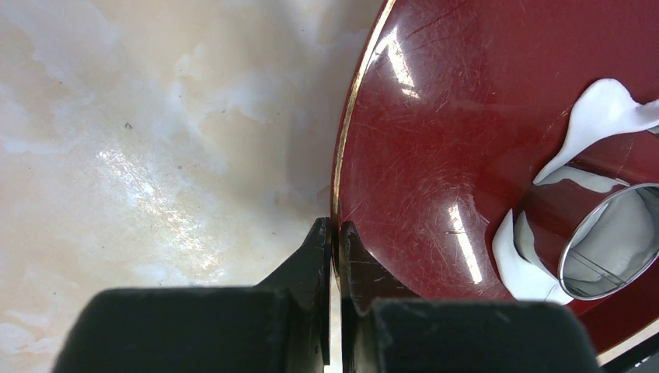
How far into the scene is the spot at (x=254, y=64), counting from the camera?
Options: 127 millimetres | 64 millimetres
127 millimetres
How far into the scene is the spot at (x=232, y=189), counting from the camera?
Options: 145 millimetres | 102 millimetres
145 millimetres
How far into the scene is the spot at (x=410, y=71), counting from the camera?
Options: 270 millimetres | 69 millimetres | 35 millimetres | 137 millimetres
137 millimetres
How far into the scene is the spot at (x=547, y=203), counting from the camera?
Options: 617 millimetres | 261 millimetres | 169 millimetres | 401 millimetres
169 millimetres
